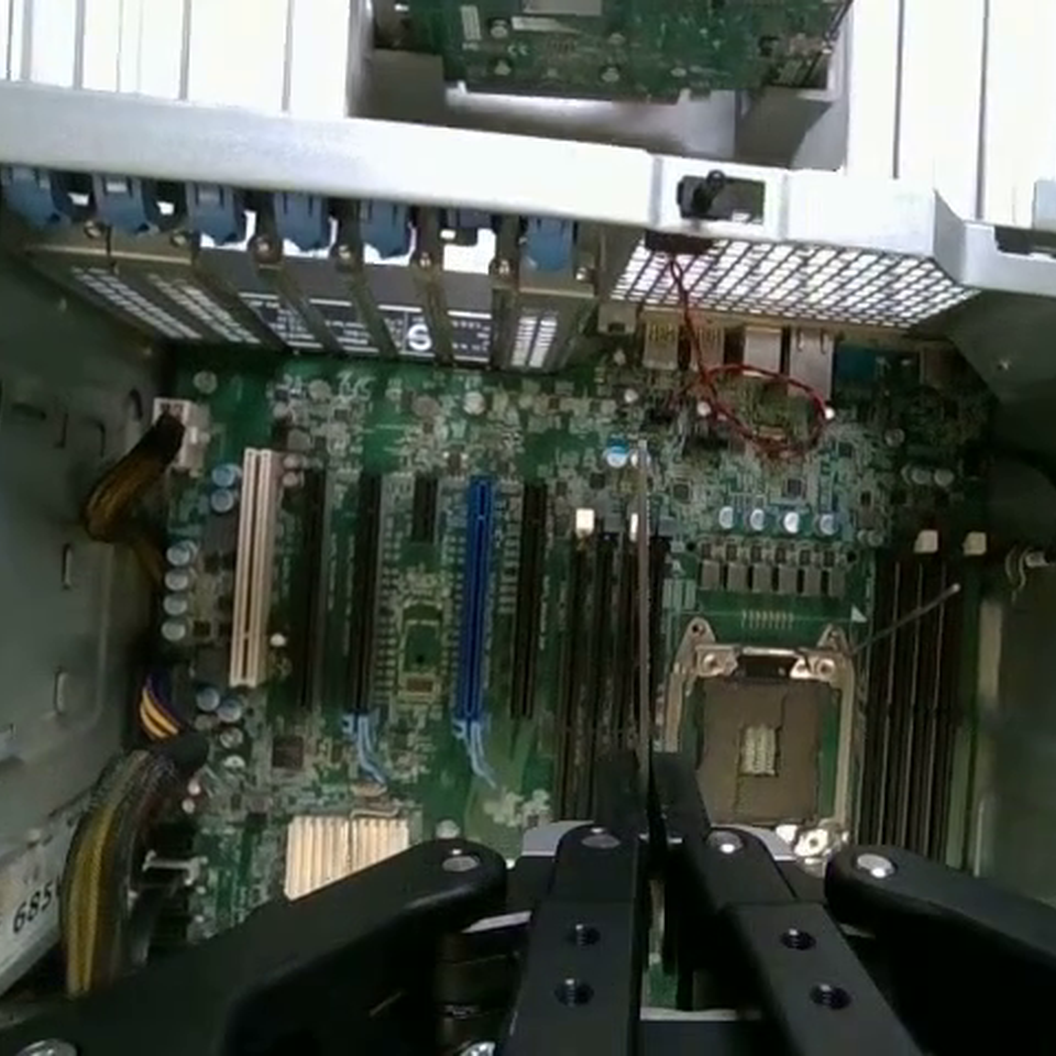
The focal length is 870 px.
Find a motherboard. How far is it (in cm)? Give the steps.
Pixel: (408, 617)
Edge pixels: (161, 643), (870, 638)
Size in the image = √((870 − 161)² + (643 − 638)²) = 709 px
Physical size ≈ 27.7 cm
Distance from the camera = focal length × physical size / size in the image = 870 × 27.7 / 709 = 34.0 cm
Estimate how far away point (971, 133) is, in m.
0.383
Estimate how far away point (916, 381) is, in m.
0.355
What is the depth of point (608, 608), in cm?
33.9
